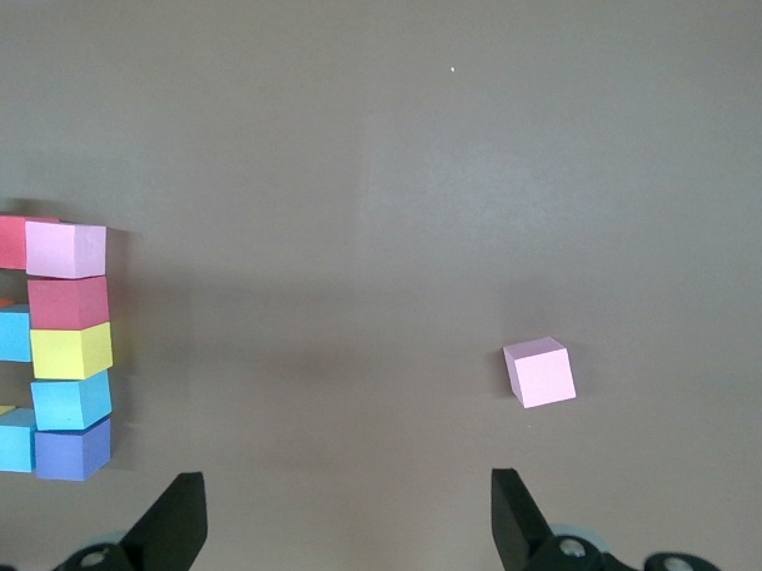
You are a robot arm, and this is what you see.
required lateral move for the pink block at (541, 375):
Right.
tool tip to the pink block at (541, 375) along axis:
382mm.
